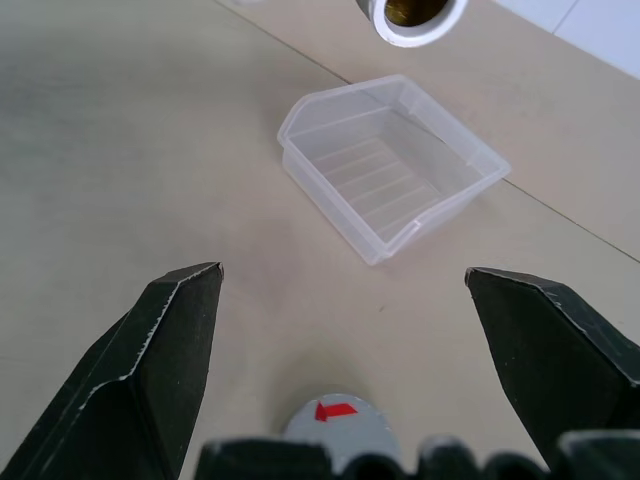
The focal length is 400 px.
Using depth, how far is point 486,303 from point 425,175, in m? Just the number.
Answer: 0.226
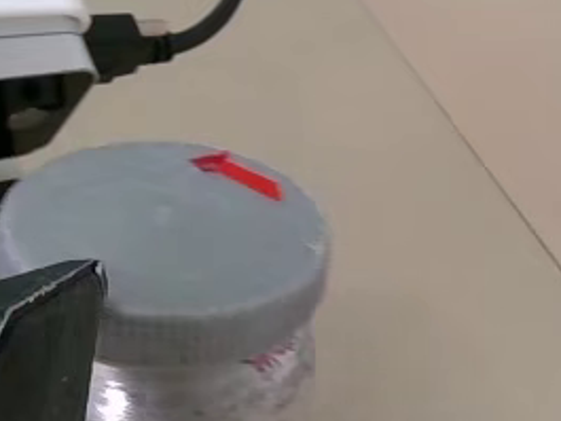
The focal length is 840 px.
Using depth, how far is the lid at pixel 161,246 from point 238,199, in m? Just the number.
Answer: 0.018
